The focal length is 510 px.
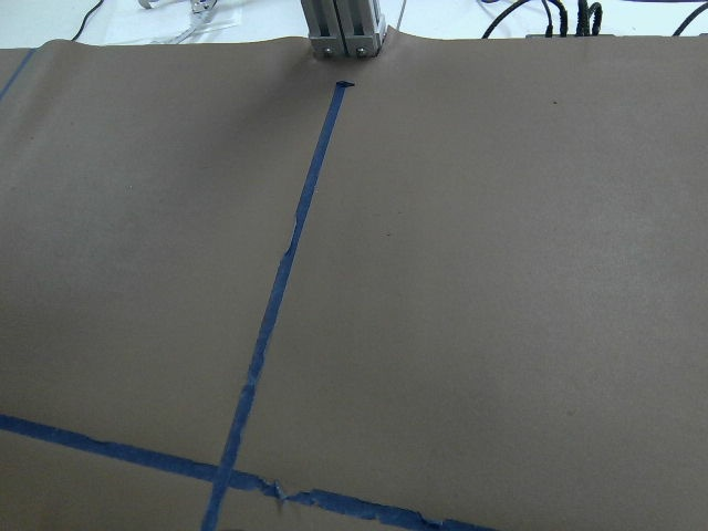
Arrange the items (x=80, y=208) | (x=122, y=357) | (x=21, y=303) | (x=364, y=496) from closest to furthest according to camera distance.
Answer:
(x=364, y=496), (x=122, y=357), (x=21, y=303), (x=80, y=208)

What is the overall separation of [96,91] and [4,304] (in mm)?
247

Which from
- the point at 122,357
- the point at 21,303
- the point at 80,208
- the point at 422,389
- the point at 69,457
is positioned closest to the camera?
the point at 422,389

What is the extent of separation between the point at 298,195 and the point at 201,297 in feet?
0.36

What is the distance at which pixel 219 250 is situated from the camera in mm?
407

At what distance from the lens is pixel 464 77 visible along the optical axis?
446 mm

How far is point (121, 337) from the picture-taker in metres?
0.39

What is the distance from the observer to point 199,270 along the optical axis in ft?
1.32

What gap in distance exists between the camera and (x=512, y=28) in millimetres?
585

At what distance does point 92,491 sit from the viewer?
33.3 cm

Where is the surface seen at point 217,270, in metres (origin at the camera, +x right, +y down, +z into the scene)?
(-0.107, 0.005, 0.398)

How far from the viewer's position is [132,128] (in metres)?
0.50

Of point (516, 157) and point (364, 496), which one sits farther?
point (516, 157)

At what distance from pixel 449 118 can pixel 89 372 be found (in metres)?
0.34

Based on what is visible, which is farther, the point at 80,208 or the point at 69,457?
the point at 80,208

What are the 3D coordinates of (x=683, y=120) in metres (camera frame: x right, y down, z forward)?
(0.246, -0.108, 0.382)

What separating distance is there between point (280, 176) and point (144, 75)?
0.23 meters

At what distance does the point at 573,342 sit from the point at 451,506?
12.4cm

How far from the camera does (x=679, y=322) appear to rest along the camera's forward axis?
313 mm

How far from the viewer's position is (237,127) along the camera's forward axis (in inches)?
18.56

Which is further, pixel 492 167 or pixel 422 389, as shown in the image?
pixel 492 167

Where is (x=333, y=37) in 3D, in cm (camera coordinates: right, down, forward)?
(-2.0, -20.6, 46.4)

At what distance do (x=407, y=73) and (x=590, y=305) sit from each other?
0.854 ft
